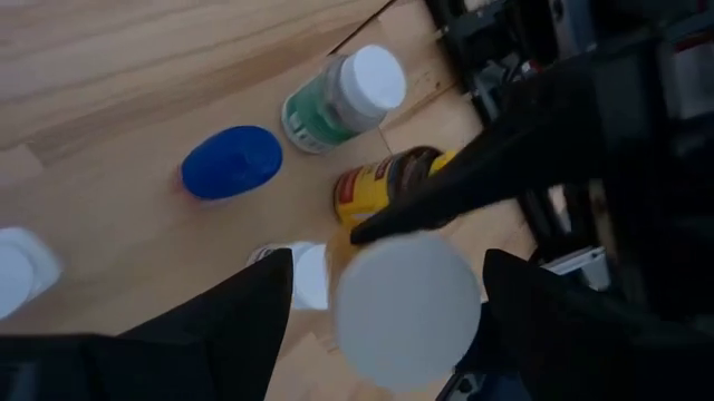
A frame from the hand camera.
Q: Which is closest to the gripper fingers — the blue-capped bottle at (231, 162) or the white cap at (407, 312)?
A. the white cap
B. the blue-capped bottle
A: A
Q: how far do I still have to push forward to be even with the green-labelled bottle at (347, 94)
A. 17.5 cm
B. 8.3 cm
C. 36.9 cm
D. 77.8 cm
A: A
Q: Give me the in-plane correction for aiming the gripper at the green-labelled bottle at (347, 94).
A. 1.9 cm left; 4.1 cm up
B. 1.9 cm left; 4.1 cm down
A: A
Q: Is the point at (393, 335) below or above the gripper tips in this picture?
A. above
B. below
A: B
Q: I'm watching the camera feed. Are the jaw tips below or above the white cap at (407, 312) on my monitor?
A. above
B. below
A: A
